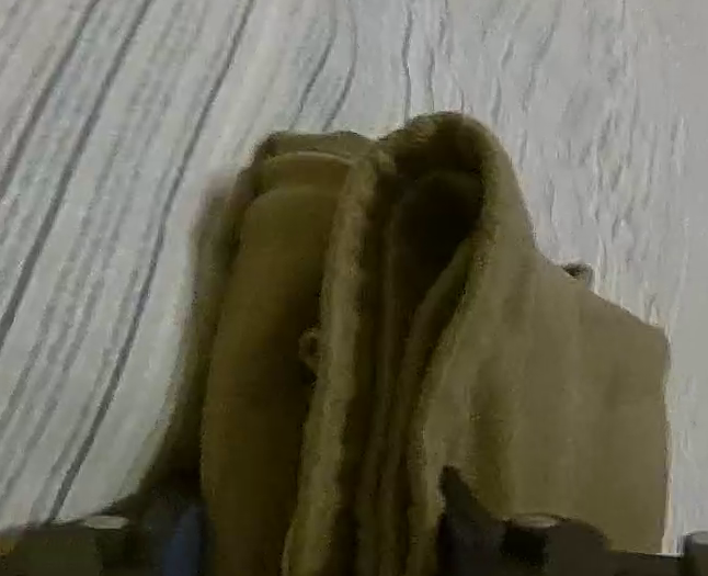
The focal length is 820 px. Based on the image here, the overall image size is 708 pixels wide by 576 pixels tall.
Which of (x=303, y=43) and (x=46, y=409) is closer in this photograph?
(x=46, y=409)

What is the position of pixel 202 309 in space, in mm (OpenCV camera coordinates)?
(-31, 4, 167)

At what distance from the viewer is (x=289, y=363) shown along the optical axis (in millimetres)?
151

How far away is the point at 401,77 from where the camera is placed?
247 mm

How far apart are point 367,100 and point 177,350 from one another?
10.3cm

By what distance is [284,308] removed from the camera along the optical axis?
0.154 meters

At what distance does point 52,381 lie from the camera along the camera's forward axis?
136mm

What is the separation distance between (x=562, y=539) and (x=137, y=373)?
0.283ft

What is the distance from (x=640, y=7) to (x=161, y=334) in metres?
0.493

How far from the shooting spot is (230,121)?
18.1 cm

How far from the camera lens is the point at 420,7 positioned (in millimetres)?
263

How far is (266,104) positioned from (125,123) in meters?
0.045

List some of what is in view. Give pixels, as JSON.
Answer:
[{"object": "olive-brown garment", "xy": [396, 377]}]

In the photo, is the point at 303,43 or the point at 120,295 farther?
the point at 303,43

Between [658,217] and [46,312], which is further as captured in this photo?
[658,217]

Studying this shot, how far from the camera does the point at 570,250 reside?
0.349 m

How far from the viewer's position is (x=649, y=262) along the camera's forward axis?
459 millimetres

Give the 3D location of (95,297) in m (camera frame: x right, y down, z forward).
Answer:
(-0.047, 0.002, 0.146)
